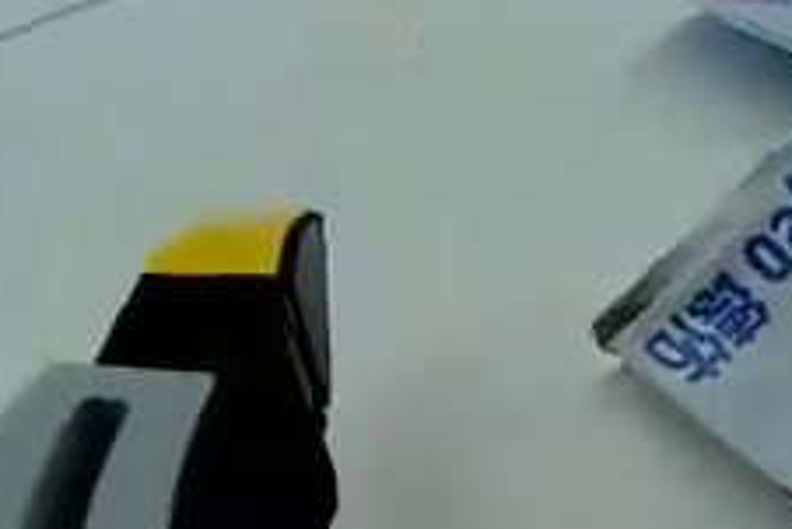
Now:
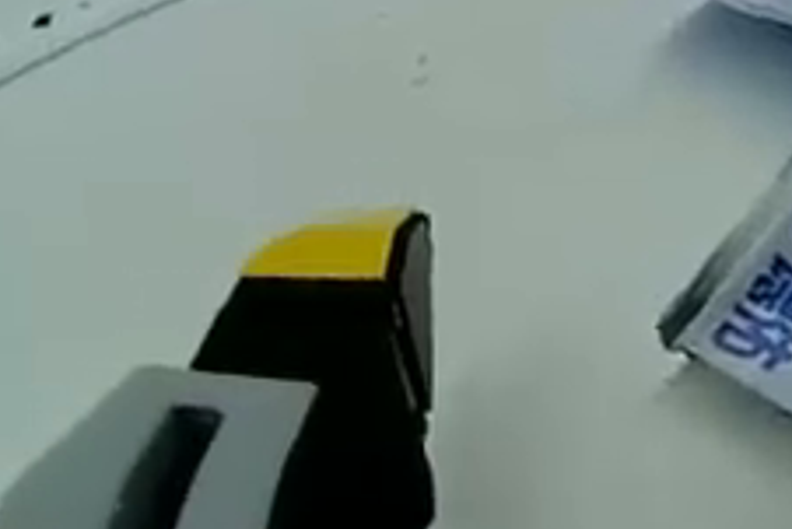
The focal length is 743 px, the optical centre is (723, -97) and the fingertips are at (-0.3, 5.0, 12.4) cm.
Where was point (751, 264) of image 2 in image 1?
[695, 277]
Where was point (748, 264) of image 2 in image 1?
[691, 277]
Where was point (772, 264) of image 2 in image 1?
[716, 280]
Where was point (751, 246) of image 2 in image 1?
[697, 260]
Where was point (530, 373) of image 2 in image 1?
[472, 355]
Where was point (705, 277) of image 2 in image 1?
[648, 283]
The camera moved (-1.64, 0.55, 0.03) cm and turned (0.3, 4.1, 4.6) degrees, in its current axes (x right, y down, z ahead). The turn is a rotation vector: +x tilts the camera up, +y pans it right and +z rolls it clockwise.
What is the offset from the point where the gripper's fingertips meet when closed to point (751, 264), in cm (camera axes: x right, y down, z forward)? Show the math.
In image 1: (695, 277)
Lens distortion: large, but it has little effect on this depth
Corrected for the turn = (695, 277) rotated by (-0.3, -4.1, -4.6) degrees = (672, 287)
Parallax in x = 672 − 751 = -79 px
Pixels from centre = 672 − 723 = -51 px
Depth = (focal length × move right − pixels from centre × move ahead) / parallax = (743 × (-1.64) − (-51) × 0.03) / (-79) = (-1218.52 − (-1.53)) / (-79) = -1216.99 / (-79) = 15.4 cm
Right of the camera ≈ 0.6 cm
Down from the camera ≈ 8.2 cm
Offset = (right, down, depth) − fingertips = (0.6, 8.2, 15.4) − (-0.3, 5.0, 12.4) = (0.9, 3.2, 3.0) cm
Between the fingers? no
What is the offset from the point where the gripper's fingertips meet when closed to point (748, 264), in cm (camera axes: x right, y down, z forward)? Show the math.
In image 1: (691, 277)
Lens distortion: large, but it has little effect on this depth
Corrected for the turn = (691, 277) rotated by (-0.3, -4.1, -4.6) degrees = (668, 287)
Parallax in x = 668 − 748 = -80 px
Pixels from centre = 668 − 723 = -55 px
Depth = (focal length × move right − pixels from centre × move ahead) / parallax = (743 × (-1.64) − (-55) × 0.03) / (-80) = (-1218.52 − (-1.65)) / (-80) = -1216.87 / (-80) = 15.2 cm
Right of the camera ≈ 0.5 cm
Down from the camera ≈ 8.1 cm
Offset = (right, down, depth) − fingertips = (0.5, 8.1, 15.2) − (-0.3, 5.0, 12.4) = (0.8, 3.1, 2.8) cm
Between the fingers? no
